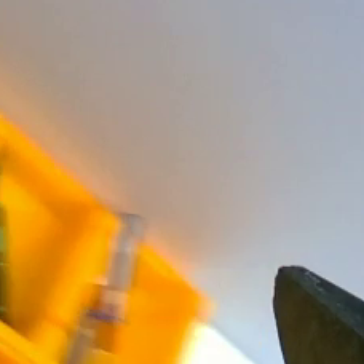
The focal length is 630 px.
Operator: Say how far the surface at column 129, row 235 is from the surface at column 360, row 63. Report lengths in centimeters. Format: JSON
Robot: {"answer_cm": 25.2}
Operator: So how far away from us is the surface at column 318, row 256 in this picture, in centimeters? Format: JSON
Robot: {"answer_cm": 48.7}
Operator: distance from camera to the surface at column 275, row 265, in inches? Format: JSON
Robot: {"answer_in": 20.2}
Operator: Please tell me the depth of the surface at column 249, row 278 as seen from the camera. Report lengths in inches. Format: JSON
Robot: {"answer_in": 21.2}
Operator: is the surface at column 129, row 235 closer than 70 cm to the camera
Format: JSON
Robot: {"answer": true}
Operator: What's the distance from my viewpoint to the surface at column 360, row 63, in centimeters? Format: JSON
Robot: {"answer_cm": 35.9}
